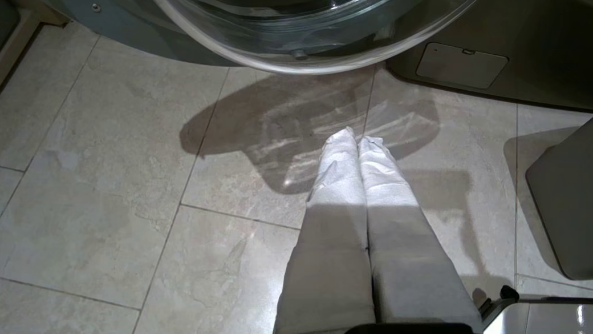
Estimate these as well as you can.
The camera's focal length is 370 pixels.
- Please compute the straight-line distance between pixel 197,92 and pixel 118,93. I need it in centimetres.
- 17.8 cm.
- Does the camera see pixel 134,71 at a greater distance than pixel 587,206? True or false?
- True.
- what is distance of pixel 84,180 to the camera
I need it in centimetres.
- 78.5 cm.
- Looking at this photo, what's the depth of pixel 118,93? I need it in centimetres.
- 86.1 cm.
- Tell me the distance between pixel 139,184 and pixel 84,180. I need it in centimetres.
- 11.7 cm.
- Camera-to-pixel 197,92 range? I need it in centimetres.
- 85.3 cm.
